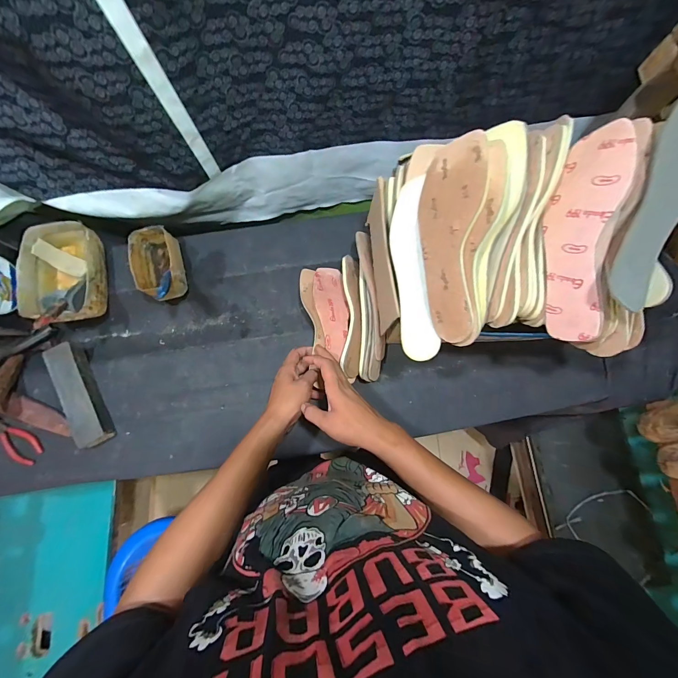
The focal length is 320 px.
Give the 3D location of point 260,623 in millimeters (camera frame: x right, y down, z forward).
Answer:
(-54, 196, 219)

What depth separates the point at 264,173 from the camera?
2.545 feet

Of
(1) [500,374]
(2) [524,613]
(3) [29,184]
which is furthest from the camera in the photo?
(3) [29,184]

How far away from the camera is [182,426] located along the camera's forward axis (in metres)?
0.598

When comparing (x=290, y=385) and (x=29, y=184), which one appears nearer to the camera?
(x=290, y=385)

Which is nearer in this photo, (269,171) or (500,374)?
(500,374)

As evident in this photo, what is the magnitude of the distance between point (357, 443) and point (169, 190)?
0.711 meters

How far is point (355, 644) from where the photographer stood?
19.9 centimetres

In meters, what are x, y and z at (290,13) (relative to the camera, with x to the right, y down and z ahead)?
(-0.072, -0.488, 0.476)

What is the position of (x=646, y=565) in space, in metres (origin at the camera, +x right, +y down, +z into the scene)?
(0.734, 0.539, 0.756)

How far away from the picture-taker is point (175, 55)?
1.599ft

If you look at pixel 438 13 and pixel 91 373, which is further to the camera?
pixel 91 373

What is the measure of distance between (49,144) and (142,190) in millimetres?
160

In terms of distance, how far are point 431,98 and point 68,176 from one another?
2.582ft

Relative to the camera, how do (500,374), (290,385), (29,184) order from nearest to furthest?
1. (290,385)
2. (500,374)
3. (29,184)

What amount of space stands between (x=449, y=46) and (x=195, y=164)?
52.7cm

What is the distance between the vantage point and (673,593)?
28.64 inches

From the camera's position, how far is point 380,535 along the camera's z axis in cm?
28.8

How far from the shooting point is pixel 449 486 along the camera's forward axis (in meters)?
0.392

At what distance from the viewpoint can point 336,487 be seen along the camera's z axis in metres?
0.384

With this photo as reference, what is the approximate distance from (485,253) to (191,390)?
545mm

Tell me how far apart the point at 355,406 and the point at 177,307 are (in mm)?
459

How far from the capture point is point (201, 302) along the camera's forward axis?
66.6cm
